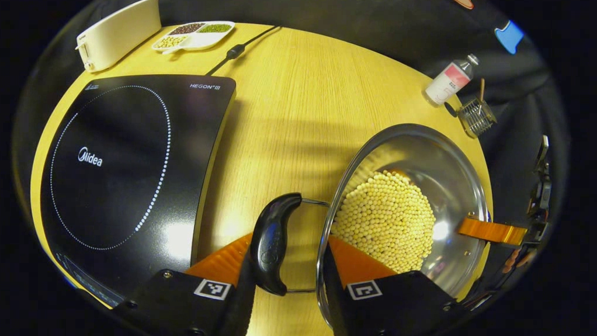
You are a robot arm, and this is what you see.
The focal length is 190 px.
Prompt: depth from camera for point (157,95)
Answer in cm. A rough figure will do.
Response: 14 centimetres.

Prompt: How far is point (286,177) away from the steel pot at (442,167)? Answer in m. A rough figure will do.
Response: 0.21 metres.

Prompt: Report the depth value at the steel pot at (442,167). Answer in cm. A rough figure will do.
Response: 20 centimetres.

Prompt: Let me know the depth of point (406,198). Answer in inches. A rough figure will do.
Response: 8 inches.

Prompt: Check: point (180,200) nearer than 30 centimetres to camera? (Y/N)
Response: Y.

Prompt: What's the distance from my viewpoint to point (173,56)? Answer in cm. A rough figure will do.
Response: 23 centimetres.

